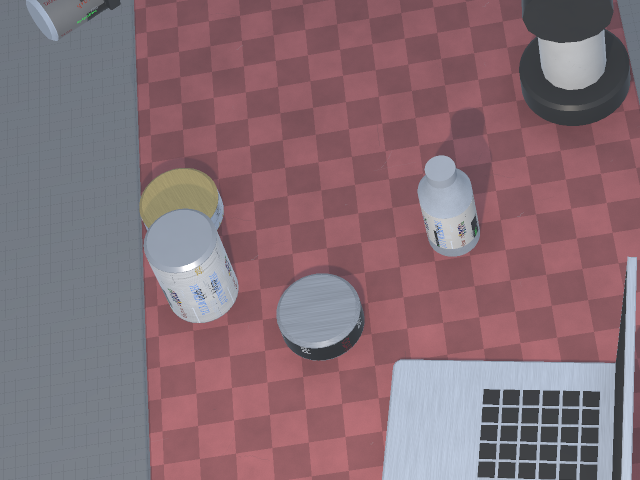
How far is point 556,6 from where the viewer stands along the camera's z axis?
1789 millimetres

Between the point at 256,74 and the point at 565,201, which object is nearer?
the point at 565,201

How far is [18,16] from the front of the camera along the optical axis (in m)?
2.99

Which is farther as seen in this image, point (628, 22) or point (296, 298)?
point (628, 22)

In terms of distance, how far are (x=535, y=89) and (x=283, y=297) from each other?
13.66 inches

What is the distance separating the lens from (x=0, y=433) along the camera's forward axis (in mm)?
2590

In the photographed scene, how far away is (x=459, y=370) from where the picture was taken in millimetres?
1805

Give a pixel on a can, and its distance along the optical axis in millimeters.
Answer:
(191, 265), 1806 millimeters

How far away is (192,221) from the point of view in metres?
1.83

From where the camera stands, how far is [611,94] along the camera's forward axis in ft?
6.29

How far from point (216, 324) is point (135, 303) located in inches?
30.95

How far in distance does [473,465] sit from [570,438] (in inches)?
3.72

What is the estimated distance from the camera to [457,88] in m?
2.00

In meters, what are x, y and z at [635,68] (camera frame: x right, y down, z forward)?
(0.463, -0.252, 2.728)

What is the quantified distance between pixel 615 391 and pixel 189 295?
42.9 centimetres

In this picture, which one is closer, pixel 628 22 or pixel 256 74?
pixel 256 74

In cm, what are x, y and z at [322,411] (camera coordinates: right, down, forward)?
(0.2, 16.8, 182.1)

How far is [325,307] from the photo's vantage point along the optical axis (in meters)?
1.84
